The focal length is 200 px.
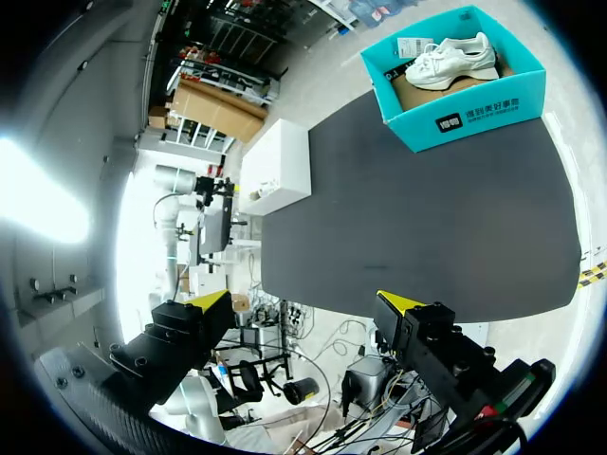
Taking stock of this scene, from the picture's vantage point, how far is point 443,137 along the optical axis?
345 mm

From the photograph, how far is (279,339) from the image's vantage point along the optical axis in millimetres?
1934

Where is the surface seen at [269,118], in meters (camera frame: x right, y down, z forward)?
(-0.614, -1.838, 3.107)

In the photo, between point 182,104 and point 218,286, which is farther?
point 218,286

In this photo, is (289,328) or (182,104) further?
(182,104)

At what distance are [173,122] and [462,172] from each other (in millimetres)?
5034

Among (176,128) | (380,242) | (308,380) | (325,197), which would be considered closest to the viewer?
(380,242)

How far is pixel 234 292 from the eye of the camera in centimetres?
332.4

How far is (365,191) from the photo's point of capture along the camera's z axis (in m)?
0.55

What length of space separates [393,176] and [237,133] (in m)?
3.80

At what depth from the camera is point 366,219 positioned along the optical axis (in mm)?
537

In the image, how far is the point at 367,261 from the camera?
0.52 m

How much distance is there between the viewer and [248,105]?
3022 mm

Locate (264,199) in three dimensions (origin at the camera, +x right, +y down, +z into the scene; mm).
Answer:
(-158, -93, 757)

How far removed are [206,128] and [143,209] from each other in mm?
2382

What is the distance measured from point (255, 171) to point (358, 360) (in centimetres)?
126.7

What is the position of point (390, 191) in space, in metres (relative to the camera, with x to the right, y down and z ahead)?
(0.221, -0.086, 0.485)

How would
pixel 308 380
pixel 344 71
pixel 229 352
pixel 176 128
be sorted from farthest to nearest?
pixel 176 128, pixel 229 352, pixel 344 71, pixel 308 380

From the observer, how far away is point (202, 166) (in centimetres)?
461.0

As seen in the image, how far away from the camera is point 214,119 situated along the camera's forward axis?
308.9cm

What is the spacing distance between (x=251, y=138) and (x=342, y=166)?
363.4 centimetres

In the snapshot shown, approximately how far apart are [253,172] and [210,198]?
0.23 metres

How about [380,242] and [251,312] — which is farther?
[251,312]
